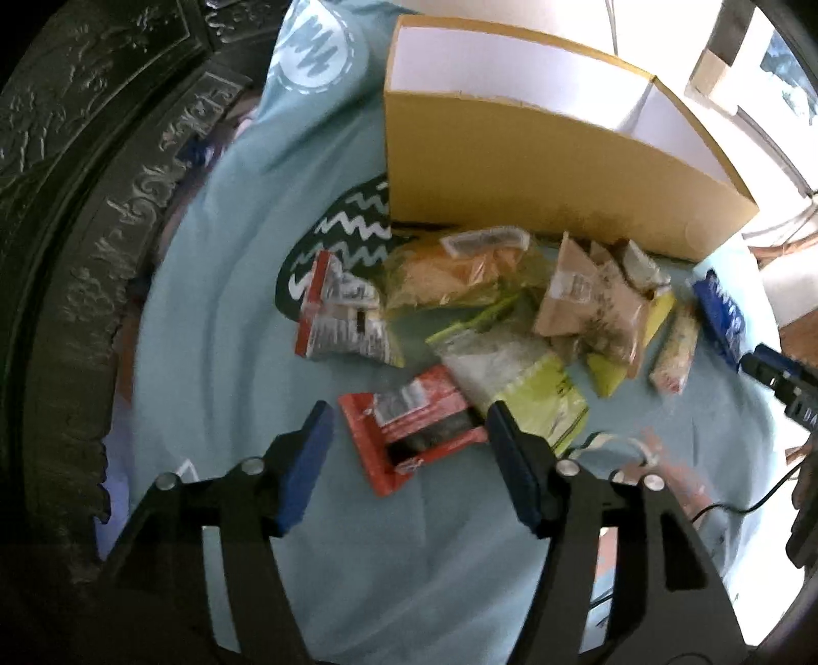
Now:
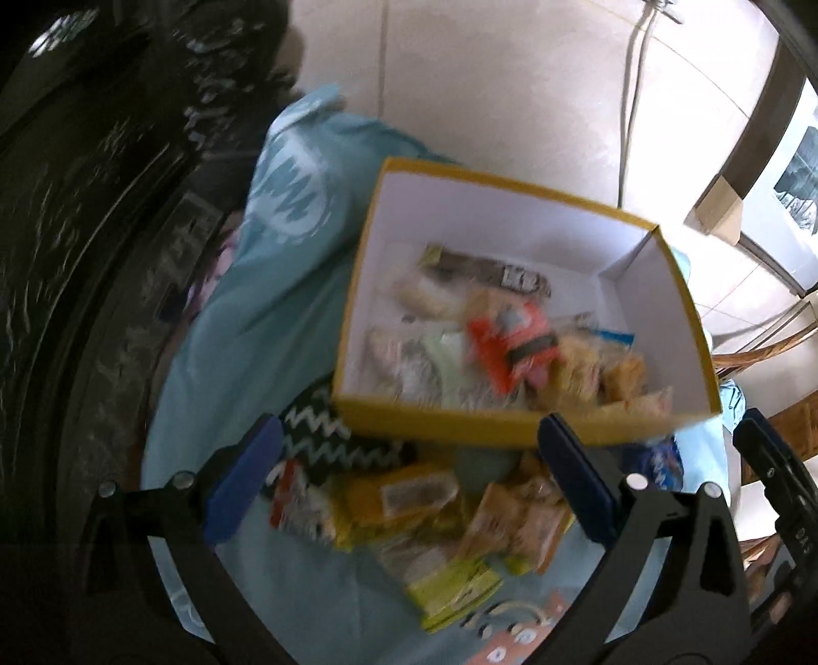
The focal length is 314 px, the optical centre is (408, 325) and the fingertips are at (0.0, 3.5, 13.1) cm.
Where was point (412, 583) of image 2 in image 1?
[496, 391]
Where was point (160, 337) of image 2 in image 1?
[179, 173]
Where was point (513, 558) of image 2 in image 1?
[600, 355]
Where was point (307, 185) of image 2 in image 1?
[328, 40]
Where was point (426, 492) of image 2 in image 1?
[495, 238]
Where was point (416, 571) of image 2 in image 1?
[497, 373]
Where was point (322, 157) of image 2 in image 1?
[341, 18]
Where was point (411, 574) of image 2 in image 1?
[492, 377]
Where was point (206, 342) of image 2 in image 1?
[227, 180]
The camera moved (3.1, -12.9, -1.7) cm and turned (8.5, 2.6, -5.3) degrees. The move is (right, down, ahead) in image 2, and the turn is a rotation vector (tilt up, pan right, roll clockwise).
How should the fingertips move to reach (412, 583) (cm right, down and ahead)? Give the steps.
Match in image 1: (496, 391)
Lens distortion: too large to triangulate
Estimated depth ≈ 17.8 cm
Right of the camera ≈ 0.3 cm
Down from the camera ≈ 19.5 cm
Offset = (right, down, depth) − fingertips = (0.3, 19.5, 17.8) − (0.0, 3.5, 13.1) = (0.3, 16.0, 4.7) cm
Would the fingertips close on that exact spot? no
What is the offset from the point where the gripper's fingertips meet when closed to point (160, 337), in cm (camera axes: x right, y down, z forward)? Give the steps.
Match in image 1: (179, 173)
Lens distortion: too large to triangulate
Estimated depth ≈ 21.8 cm
Right of the camera ≈ -22.4 cm
Down from the camera ≈ 1.1 cm
Offset = (right, down, depth) − fingertips = (-22.4, 1.1, 21.8) − (0.0, 3.5, 13.1) = (-22.4, -2.4, 8.7) cm
Would the fingertips close on that exact spot? no
